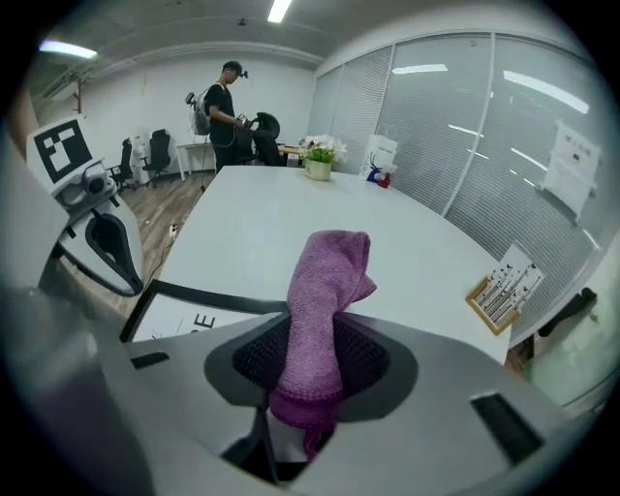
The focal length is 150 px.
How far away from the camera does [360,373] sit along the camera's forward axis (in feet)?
0.211

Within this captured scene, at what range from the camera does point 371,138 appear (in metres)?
0.764

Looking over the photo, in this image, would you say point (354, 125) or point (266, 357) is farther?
point (354, 125)

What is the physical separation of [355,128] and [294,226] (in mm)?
2309

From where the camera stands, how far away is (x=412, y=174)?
3.932 ft

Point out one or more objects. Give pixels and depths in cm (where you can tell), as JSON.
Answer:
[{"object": "cloth", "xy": [325, 291], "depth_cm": 10.6}, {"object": "person", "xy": [221, 108]}]

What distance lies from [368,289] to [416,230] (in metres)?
0.375

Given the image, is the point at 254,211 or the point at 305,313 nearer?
the point at 305,313

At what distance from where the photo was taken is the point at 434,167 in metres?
0.980

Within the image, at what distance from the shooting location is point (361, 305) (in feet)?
0.552

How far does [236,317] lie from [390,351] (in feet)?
0.438

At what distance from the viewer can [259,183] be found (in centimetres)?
46.1

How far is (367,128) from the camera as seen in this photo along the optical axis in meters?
1.582

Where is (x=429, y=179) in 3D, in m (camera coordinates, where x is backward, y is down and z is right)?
(-1.047, -0.565, 1.061)

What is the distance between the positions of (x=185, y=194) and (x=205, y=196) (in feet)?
7.983

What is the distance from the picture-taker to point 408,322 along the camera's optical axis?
0.509ft

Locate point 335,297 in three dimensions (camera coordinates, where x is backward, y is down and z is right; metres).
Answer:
(-0.108, 0.042, 0.019)

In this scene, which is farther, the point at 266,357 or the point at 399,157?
the point at 399,157
